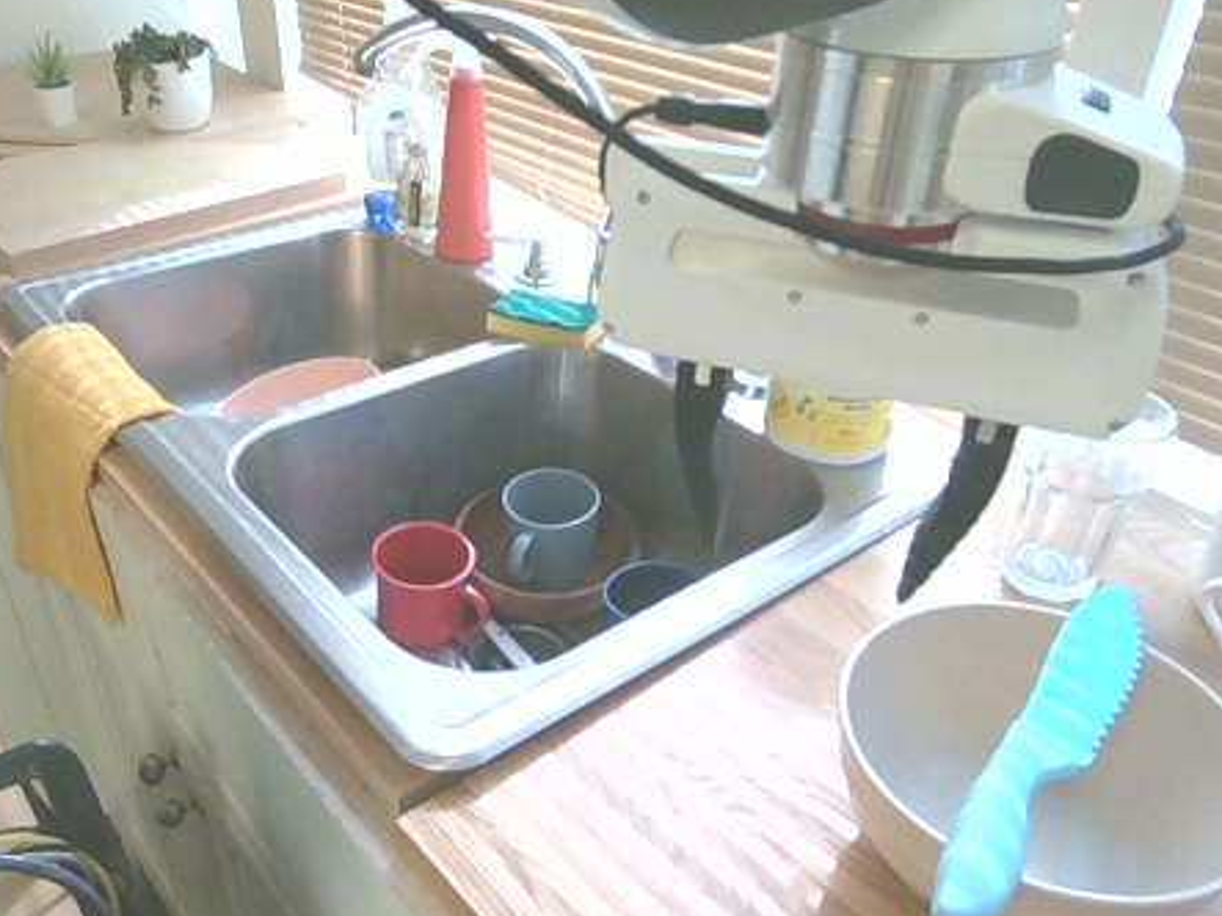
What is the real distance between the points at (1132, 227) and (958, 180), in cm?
5.3
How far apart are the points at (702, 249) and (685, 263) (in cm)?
0.8
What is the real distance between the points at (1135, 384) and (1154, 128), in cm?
8.0
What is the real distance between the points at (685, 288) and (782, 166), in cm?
6.3
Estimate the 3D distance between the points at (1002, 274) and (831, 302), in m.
0.056
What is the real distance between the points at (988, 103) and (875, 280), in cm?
7.4
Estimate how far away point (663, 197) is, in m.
0.394
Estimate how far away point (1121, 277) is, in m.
0.339
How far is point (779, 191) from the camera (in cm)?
37.6
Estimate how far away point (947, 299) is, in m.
0.370
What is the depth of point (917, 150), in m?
0.326
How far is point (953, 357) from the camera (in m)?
0.379
